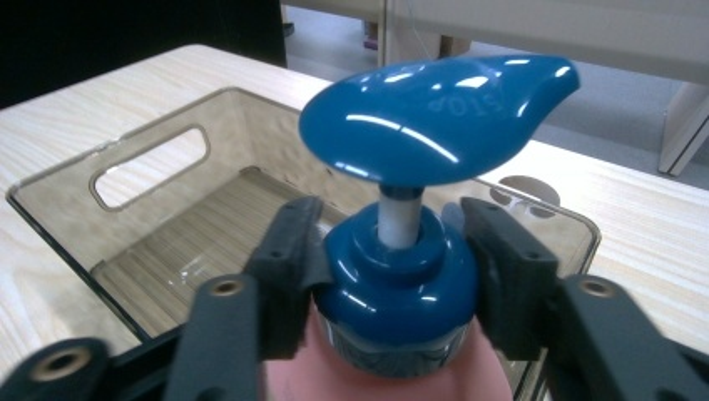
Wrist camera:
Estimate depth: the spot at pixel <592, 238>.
6.2 inches
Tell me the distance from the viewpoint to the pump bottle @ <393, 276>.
2.3 inches
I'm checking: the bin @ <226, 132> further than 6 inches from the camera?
Yes
